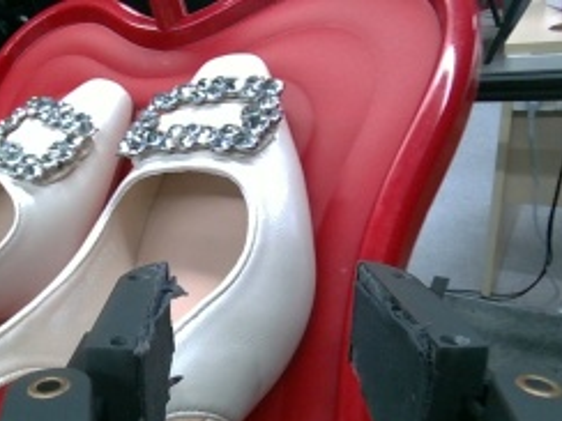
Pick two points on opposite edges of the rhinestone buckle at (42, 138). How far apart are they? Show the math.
Actual span ≈ 3.9 cm
Edges: (4, 169), (76, 112)
Span in the image = √((76 − 4)² + (169 − 112)²) = 92 px
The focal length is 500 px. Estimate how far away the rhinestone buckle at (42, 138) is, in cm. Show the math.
Distance from the camera = focal length × actual span ÷ span in the image = 500 × 3.9 ÷ 92 = 21.2 cm
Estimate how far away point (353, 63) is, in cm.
19.9
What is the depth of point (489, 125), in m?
2.353
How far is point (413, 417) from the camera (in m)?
0.076
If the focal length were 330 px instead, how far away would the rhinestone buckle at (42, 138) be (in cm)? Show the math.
Distance from the camera = focal length × actual span ÷ span in the image = 330 × 3.9 ÷ 92 = 14.0 cm
